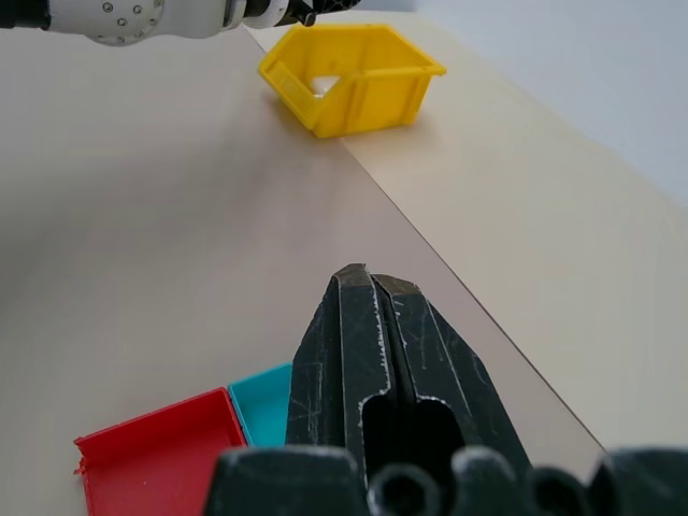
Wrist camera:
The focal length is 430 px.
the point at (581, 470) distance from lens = 27.2cm.
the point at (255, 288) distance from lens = 31.2cm.
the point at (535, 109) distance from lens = 64.0cm.
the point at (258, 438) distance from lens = 22.9cm.
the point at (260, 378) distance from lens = 23.4cm.
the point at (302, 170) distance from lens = 42.5cm.
